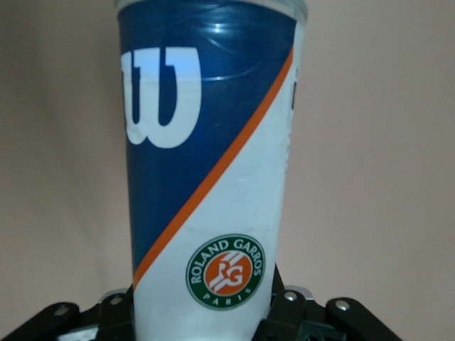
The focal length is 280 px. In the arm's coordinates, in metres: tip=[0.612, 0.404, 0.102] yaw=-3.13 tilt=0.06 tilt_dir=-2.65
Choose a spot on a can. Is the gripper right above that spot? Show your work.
Can: at (213, 177)
Going straight down, the gripper lands at: (211, 222)
Error right in the image ≈ 0.002 m
Error up in the image ≈ 0.065 m
Image right, in the arm's axes = (cos(yaw), sin(yaw)) = (cos(-3.13), sin(-3.13)) = (-1.000, -0.012)
Image up, in the arm's axes = (-sin(yaw), cos(yaw)) = (0.012, -1.000)
Move = error right × image right + error up × image up = 0.002 × (-1.000, -0.012) + 0.065 × (0.012, -1.000) = (-0.001, -0.065) m
Goal = tip + move = (0.612, 0.404) + (-0.001, -0.065) = (0.611, 0.339) m
Distance to move = √((-0.001)² + (-0.065)²) = 0.065 m
Lined up (within 0.02 m)? 0.065 ≥ 0.02, so no
